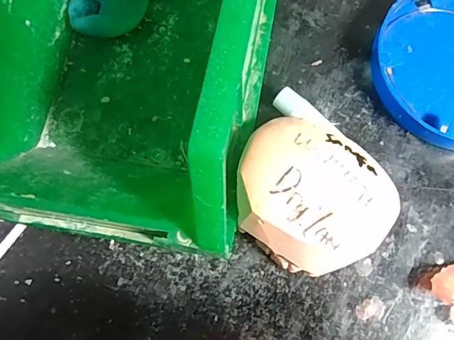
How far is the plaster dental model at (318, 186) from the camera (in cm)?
16.9
